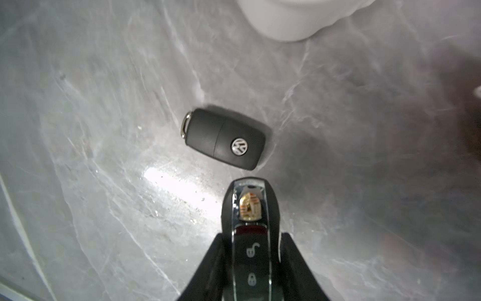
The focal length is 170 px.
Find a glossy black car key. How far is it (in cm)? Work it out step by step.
Position in the image: (250, 206)
Edge pixels: (223, 240), (278, 238)
Size in pixels = sqrt((278 - 223)**2 + (240 - 238)**2) = 55 px
Physical size ~ 2.6 cm
Depth = focal length * physical size / size in pixels = 170 * 2.6 / 55 = 8.0 cm
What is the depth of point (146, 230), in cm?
15.2
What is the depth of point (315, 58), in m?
0.14
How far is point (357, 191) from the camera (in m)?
0.15
